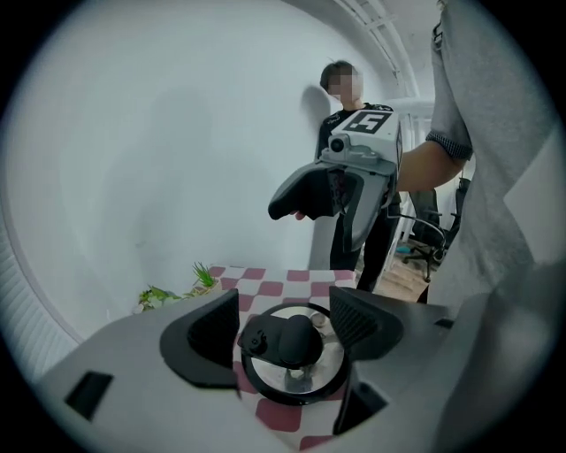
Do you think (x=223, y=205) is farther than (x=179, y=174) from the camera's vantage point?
Yes

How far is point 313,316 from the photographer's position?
0.917ft

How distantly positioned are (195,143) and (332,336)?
725mm

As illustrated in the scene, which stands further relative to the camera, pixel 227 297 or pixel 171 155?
pixel 171 155

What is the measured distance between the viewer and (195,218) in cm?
46.4

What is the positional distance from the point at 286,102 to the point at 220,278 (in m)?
0.898

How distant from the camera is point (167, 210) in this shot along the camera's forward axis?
39.6cm

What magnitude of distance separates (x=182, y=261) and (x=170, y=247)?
7.9cm

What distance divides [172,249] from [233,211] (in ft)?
0.975

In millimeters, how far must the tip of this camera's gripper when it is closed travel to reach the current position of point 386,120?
224

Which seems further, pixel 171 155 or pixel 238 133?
pixel 238 133

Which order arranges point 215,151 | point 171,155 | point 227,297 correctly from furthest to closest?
point 215,151 → point 171,155 → point 227,297

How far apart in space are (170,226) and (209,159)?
295 millimetres

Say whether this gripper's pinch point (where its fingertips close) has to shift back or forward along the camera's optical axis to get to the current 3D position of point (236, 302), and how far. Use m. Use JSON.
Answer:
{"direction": "back", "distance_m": 0.028}

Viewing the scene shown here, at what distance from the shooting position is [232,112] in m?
0.430

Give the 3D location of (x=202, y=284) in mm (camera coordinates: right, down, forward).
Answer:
(-267, 199, 378)

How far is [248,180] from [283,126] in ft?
1.109

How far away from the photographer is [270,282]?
447 mm

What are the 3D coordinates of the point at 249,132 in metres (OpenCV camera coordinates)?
(-0.148, -0.398, 0.500)

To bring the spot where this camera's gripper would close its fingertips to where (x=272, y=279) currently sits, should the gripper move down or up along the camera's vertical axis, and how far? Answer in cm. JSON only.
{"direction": "down", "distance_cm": 14.6}

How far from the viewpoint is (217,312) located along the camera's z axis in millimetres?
61

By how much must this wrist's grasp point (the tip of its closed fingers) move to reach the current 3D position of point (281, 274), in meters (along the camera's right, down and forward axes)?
(-0.017, 0.136, 0.370)

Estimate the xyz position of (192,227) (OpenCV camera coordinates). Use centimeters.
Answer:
(-36.1, 1.4, 46.6)

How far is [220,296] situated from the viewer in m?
0.072

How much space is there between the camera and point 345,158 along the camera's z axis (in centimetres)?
15.0

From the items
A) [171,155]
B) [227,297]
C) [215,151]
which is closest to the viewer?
[227,297]

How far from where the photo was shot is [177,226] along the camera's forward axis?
42.9 cm
